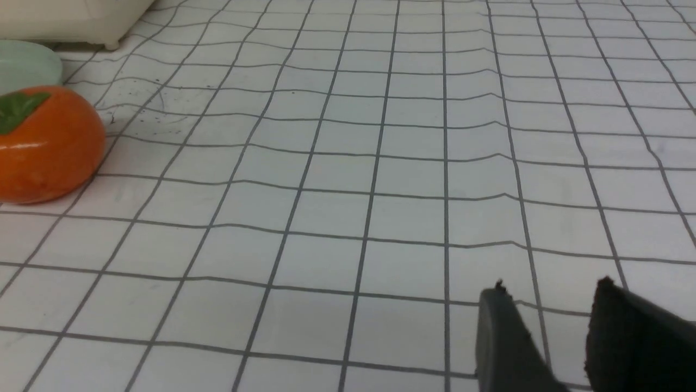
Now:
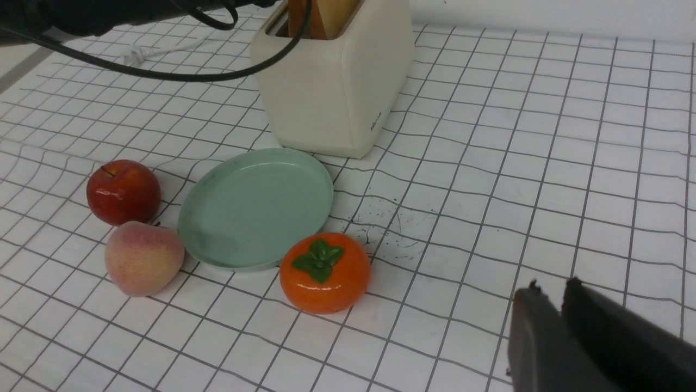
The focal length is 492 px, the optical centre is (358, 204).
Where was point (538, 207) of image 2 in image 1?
[339, 70]
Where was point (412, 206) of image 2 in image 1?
[182, 85]
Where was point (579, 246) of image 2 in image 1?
[389, 96]
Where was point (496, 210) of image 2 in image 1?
[290, 77]
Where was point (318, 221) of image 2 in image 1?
hidden
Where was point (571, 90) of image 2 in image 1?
out of view
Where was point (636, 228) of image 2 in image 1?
[448, 74]
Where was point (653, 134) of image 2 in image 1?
[453, 5]
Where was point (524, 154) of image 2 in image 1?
[320, 30]
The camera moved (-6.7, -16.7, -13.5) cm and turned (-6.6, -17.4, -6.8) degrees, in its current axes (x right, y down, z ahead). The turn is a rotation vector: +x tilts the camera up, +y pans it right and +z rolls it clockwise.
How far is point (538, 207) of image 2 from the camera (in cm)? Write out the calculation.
Same point in image 1: (339, 70)
Lens distortion: small
With the camera's turn undone = (339, 70) rotated by (6.6, 17.4, 6.8) degrees = (515, 7)
Shift in y = 7 − 207 = -200 px
Pixels from centre = 7 − 204 = -197 px
Depth = (focal length × move down − pixels from centre × move ahead) ÷ shift = (492 × (-16.7) − (-197) × (-13.5)) ÷ (-200) = (-8216.4 − 2659.5) ÷ (-200) = -10875.9 ÷ (-200) = 54.4 cm
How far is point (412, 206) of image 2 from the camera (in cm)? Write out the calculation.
Same point in image 1: (182, 85)
Lens distortion: small
With the camera's turn undone = (182, 85) rotated by (6.6, 17.4, 6.8) degrees = (353, 20)
Shift in y = 20 − 206 = -186 px
Pixels from centre = 20 − 204 = -184 px
Depth = (focal length × move down − pixels from centre × move ahead) ÷ shift = (492 × (-16.7) − (-184) × (-13.5)) ÷ (-186) = (-8216.4 − 2484) ÷ (-186) = -10700.4 ÷ (-186) = 57.5 cm
